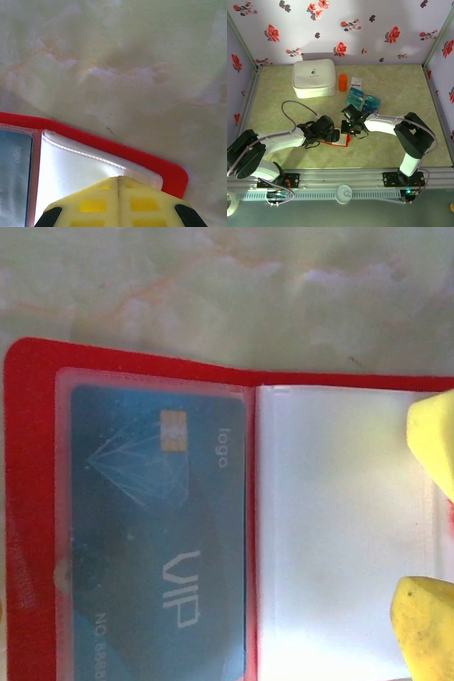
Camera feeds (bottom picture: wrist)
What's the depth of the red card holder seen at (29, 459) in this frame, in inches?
3.5
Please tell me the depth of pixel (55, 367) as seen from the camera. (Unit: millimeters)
95
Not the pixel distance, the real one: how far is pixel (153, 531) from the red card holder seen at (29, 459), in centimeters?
3.6
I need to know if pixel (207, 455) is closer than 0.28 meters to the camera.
Yes.
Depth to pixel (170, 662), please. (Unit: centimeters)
10.6
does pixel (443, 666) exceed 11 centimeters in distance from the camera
No.
